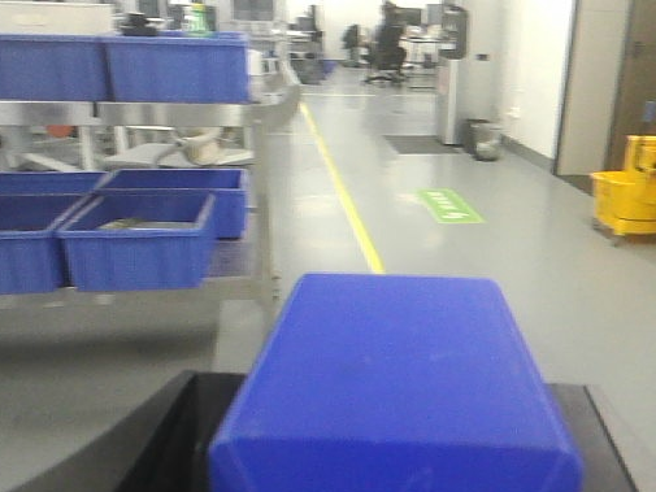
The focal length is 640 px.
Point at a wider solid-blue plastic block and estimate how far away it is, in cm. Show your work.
Pixel: (395, 466)
Endpoints: (212, 445), (577, 453)
Size in the image = sqrt((577 - 212)**2 + (453 - 445)**2) = 365 px
Physical size ~ 4.2 cm
Depth = focal length * physical size / size in the image = 640 * 4.2 / 365 = 7.4 cm
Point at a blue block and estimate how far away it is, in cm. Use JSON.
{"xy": [14, 247], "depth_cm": 162.0}
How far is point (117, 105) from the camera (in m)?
1.600
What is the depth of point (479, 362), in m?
0.093
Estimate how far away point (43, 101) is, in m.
1.573
